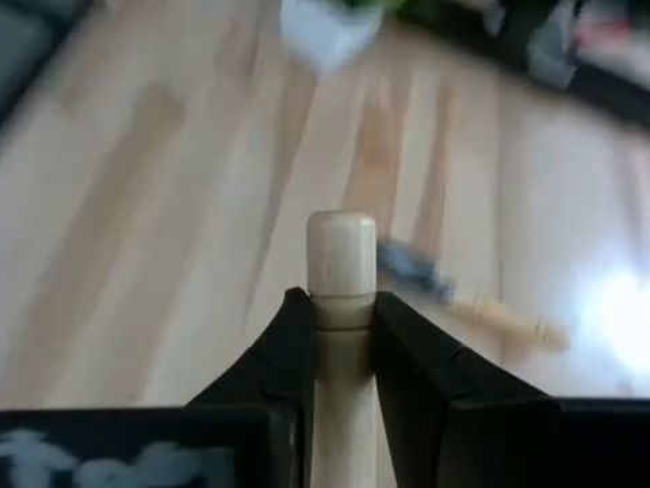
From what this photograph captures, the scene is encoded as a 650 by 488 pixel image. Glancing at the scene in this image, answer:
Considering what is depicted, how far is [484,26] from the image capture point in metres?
0.46

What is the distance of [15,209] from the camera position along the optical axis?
0.26 m

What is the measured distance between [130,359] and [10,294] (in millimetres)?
77

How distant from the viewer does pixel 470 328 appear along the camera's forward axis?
1.080ft

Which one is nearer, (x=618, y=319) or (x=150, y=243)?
(x=150, y=243)

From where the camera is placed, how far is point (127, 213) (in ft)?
0.93

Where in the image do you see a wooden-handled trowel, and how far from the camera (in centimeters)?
(505, 317), 34.1 centimeters

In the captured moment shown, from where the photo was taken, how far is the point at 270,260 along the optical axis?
11.84 inches

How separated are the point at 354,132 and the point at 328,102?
0.04m

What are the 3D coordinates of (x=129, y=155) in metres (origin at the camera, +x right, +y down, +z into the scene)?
(-0.136, -0.062, 0.299)

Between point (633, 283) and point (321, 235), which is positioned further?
point (633, 283)

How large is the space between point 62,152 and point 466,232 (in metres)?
0.31

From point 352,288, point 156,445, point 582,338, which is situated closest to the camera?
point 156,445

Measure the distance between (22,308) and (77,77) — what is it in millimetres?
173

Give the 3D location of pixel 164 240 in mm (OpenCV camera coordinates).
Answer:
(-105, -2, 283)

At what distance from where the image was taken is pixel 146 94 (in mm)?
324

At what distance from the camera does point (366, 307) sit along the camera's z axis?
9.9 cm

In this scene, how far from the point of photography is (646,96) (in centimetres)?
50.8
